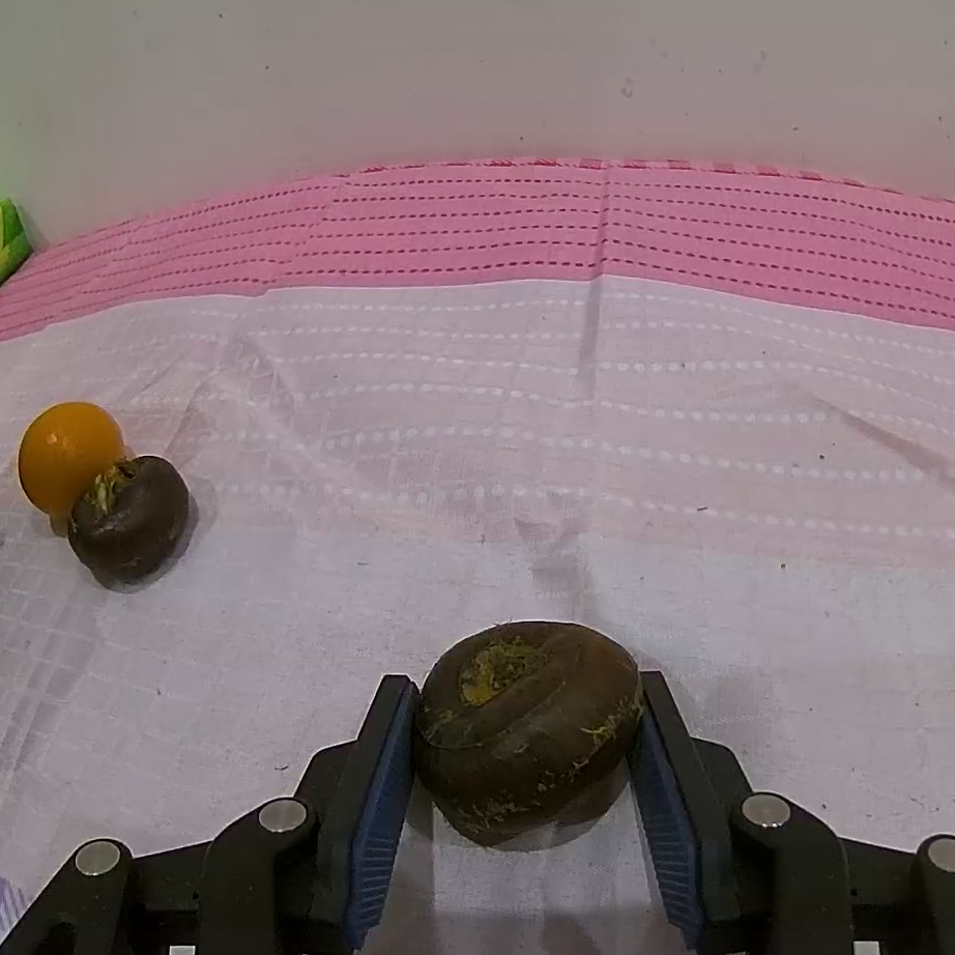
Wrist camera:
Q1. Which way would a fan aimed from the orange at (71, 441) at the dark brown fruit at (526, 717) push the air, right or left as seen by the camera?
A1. right

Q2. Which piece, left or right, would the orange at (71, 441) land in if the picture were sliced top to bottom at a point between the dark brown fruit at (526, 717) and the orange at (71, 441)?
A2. left

